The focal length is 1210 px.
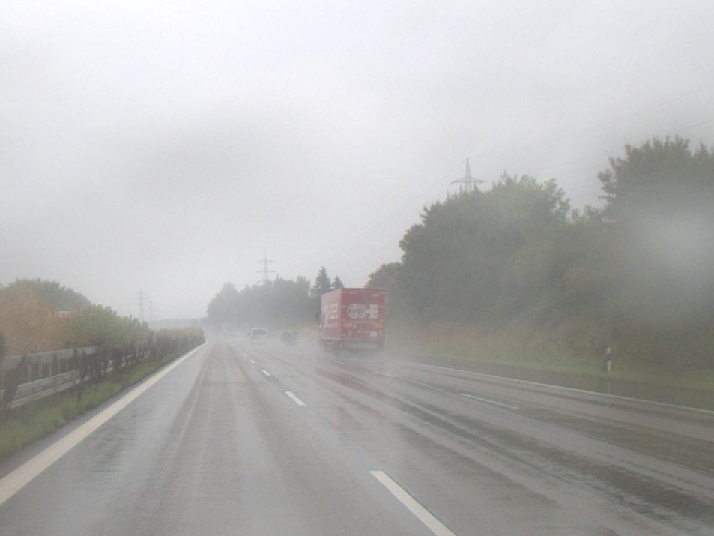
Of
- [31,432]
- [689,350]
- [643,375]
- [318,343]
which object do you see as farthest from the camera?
[318,343]

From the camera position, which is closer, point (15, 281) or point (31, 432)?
point (31, 432)

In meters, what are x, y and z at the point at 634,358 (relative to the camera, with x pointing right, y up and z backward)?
(11.08, -3.48, -49.53)

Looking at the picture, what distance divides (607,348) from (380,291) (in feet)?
85.6

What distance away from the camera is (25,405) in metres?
17.5

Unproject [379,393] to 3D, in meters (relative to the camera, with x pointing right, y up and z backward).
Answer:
(1.27, -6.94, -70.39)

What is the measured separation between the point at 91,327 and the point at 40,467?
19.0 m

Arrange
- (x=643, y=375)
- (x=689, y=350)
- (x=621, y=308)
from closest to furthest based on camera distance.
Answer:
1. (x=643, y=375)
2. (x=689, y=350)
3. (x=621, y=308)

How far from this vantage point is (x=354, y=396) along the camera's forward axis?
70200 mm

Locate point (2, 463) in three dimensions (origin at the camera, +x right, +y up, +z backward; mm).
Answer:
(-3928, -2063, -13085)

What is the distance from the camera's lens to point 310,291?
7040 cm

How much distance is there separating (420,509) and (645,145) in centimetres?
5328

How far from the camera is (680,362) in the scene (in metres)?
45.8

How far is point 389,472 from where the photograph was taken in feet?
42.6

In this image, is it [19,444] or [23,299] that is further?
[23,299]

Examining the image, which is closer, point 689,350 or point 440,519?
point 440,519

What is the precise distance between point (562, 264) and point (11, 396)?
200 ft

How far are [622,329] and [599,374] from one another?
1036 centimetres

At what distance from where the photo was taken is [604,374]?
44.7 m

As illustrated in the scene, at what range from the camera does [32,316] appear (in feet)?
81.9

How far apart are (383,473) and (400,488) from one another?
1.09m

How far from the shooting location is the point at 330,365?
231ft

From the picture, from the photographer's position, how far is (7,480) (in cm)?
1198
